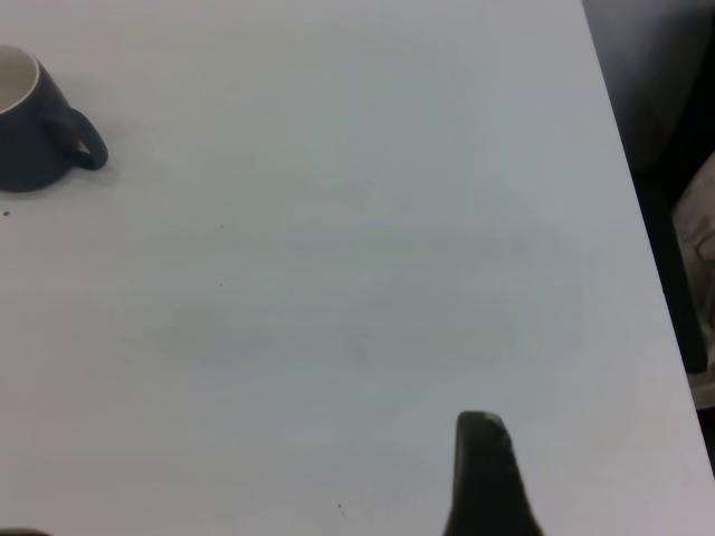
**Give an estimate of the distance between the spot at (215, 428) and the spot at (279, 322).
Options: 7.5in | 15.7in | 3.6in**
3.6in

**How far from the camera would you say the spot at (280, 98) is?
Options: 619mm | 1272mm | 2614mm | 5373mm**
619mm

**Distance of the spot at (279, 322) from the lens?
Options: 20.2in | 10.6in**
20.2in

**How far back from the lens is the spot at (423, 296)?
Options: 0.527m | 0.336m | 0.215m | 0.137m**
0.527m

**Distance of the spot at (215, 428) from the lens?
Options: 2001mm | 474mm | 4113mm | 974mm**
474mm

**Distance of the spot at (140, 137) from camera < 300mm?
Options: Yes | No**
No

